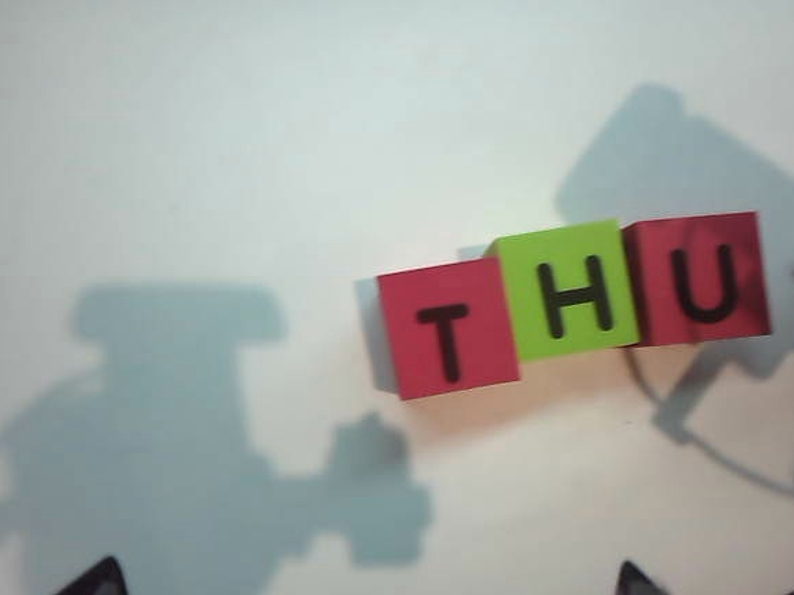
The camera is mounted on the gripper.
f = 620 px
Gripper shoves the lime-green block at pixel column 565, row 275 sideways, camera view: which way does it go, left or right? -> right
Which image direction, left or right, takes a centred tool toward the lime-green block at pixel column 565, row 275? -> right
